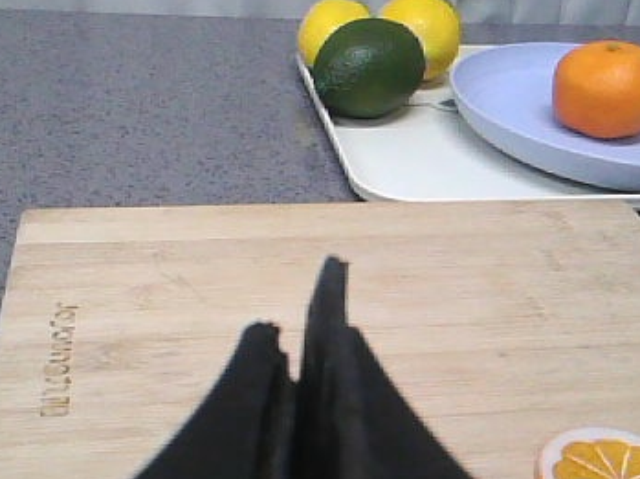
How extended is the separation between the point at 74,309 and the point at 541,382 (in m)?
0.20

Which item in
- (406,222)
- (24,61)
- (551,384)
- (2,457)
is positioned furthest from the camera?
(24,61)

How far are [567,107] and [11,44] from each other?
1.386ft

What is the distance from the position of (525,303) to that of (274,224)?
0.13m

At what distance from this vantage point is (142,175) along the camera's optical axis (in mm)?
526

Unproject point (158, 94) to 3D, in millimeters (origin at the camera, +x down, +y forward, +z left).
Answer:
(-103, 635, 115)

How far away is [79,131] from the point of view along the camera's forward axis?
1.874 feet

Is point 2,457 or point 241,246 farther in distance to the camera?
point 241,246

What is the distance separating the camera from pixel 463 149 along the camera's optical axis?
59.2 centimetres

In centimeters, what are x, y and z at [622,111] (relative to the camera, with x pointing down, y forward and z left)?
(-8.2, 57.3, -19.3)

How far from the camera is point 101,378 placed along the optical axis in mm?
346

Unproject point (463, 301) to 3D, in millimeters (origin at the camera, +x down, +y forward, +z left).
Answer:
(28, 411, -65)

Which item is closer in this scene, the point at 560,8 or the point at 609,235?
the point at 609,235

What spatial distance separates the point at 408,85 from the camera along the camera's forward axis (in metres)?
0.60

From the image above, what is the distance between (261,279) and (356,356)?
307 mm

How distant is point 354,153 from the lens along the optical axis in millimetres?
572

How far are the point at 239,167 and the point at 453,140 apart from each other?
0.15m

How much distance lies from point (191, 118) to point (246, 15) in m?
0.24

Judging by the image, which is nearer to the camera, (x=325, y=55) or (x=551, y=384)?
(x=551, y=384)

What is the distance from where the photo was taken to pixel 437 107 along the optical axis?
0.65m

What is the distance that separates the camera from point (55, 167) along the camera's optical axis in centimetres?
52.7

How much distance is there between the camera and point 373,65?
22.88 inches

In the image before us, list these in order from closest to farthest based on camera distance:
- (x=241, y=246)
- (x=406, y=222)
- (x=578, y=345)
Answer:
(x=578, y=345) → (x=241, y=246) → (x=406, y=222)
